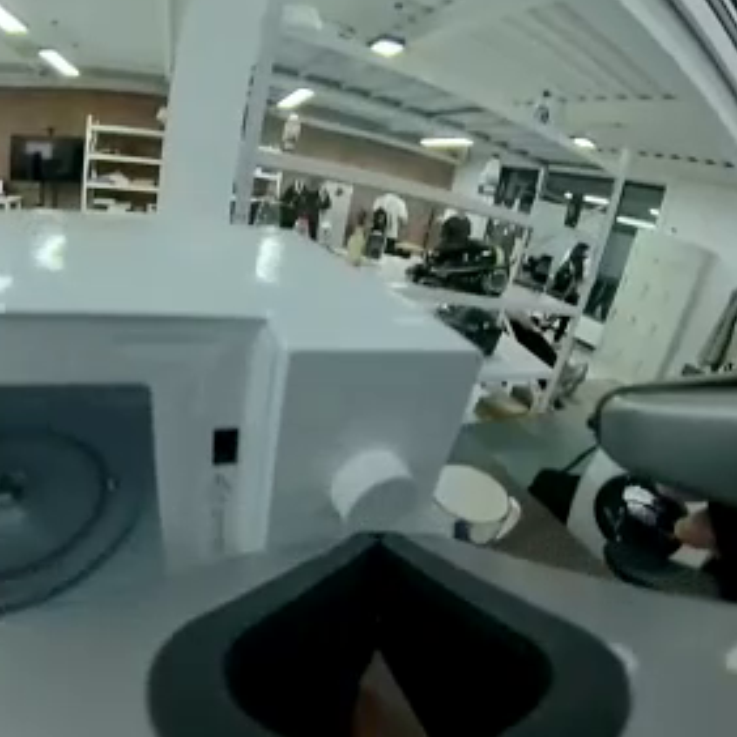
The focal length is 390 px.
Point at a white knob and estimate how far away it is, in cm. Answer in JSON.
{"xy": [372, 492], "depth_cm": 15.6}
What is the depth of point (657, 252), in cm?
381.3
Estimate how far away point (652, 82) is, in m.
2.298
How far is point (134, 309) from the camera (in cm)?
13.1
